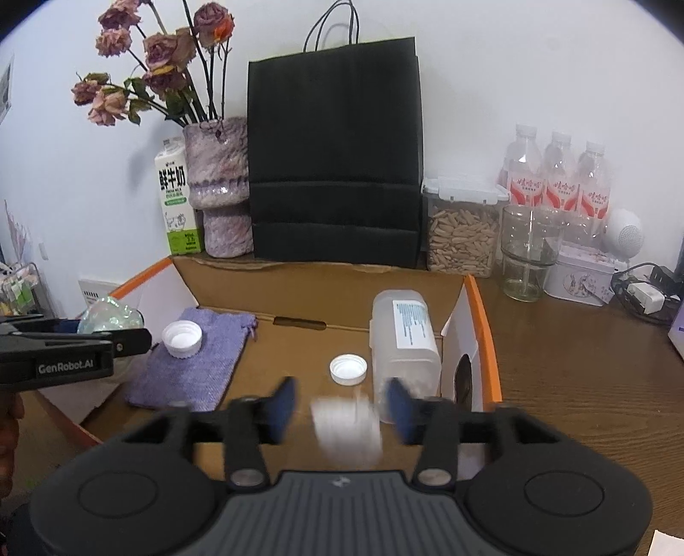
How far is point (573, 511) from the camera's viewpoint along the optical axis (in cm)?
3.7

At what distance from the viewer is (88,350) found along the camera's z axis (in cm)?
12.4

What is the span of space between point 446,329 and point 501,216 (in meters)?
0.20

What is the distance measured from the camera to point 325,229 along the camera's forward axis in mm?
444

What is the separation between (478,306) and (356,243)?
0.842 ft

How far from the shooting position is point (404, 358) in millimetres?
188

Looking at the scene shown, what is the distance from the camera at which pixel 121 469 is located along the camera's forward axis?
48mm

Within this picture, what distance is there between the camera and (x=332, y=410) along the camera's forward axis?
0.755 ft

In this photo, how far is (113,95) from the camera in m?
0.32

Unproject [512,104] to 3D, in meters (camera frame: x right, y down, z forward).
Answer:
(0.263, -0.317, 0.365)

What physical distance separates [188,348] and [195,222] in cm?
36.0

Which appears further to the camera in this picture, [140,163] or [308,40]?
[140,163]

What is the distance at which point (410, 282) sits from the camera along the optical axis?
27.9cm

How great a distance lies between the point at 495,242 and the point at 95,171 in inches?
41.06

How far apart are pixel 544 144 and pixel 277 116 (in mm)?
406

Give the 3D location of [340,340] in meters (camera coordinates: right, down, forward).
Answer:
(-0.002, 0.030, 0.307)

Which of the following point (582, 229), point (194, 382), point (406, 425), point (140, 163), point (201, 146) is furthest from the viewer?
point (140, 163)

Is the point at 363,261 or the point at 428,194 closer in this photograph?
the point at 428,194

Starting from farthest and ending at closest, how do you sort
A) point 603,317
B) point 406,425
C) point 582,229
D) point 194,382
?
1. point 582,229
2. point 603,317
3. point 194,382
4. point 406,425

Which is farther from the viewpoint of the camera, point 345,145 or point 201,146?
point 201,146

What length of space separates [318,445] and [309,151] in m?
0.37

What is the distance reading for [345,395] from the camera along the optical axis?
0.24 m

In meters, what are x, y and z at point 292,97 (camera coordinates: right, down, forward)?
(-0.070, -0.295, 0.370)
